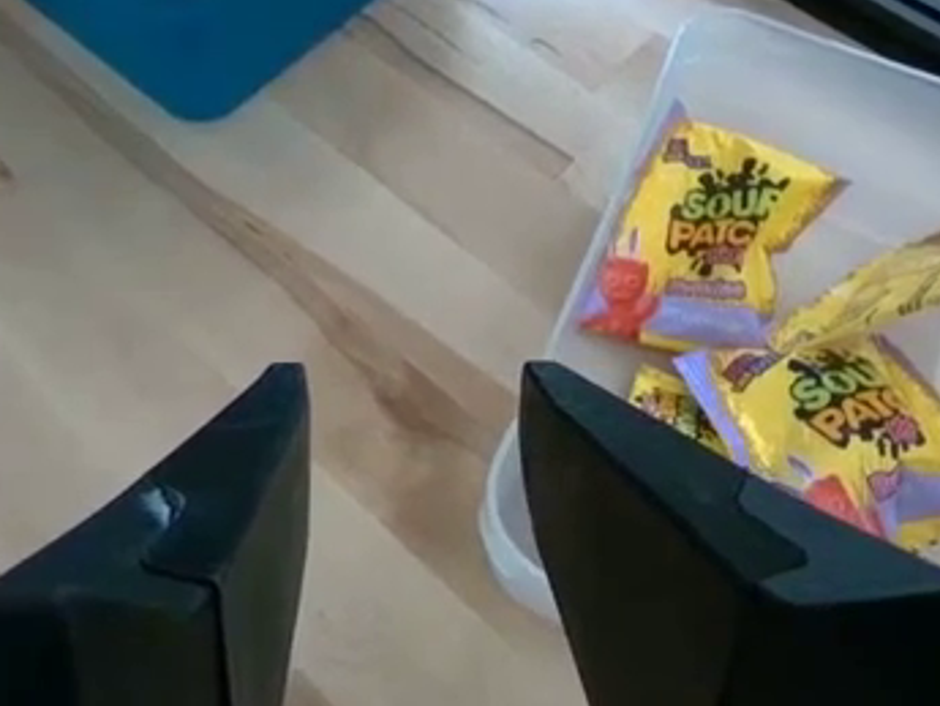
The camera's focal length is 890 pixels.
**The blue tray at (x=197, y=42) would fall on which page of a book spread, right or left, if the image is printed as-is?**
left

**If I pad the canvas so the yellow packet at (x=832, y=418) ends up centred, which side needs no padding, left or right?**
left

